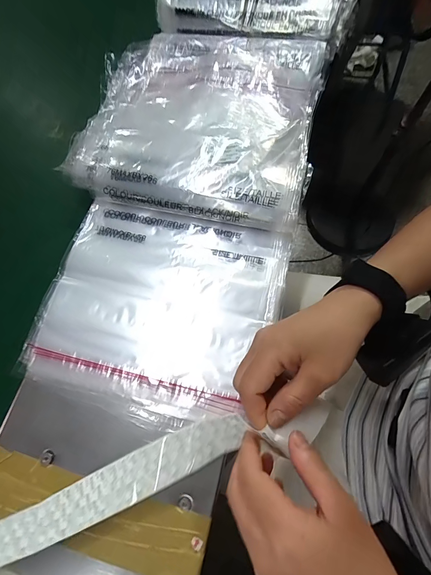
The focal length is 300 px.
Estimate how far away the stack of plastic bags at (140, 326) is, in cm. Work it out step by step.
Edge pixels: (234, 226), (150, 426)
Real size ~ 25.9 cm
Apparent size = sqrt((234 - 150)**2 + (426 - 226)**2) = 217 px
Depth = focal length * real size / apparent size = 300 * 25.9 / 217 = 35.8 cm
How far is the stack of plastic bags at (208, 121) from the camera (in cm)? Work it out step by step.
Edge pixels: (74, 136), (304, 178)
Real size ~ 32.6 cm
Apparent size = sqrt((304 - 74)**2 + (178 - 136)**2) = 234 px
Depth = focal length * real size / apparent size = 300 * 32.6 / 234 = 41.8 cm
